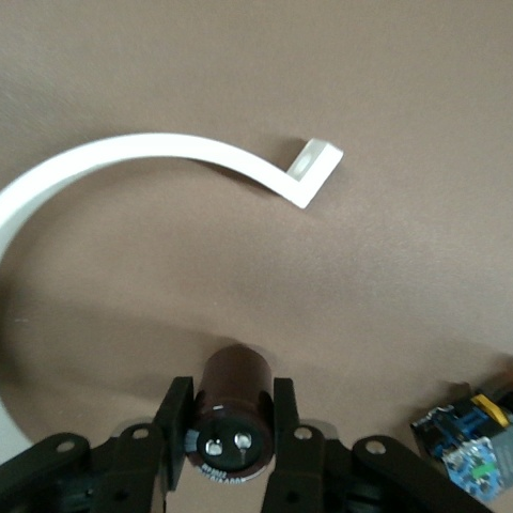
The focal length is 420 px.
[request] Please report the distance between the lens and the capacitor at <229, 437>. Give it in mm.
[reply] 130 millimeters.
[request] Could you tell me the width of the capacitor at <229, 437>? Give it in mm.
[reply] 25 millimeters.
